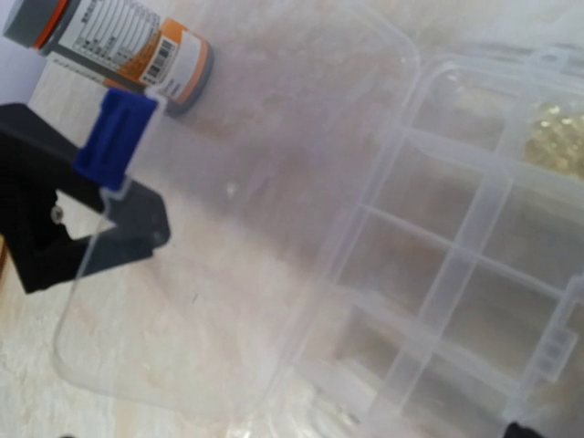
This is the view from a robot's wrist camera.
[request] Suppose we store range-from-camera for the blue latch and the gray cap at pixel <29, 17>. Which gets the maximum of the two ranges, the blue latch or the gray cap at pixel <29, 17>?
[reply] The gray cap
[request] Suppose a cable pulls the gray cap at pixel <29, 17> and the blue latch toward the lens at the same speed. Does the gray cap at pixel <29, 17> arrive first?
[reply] No
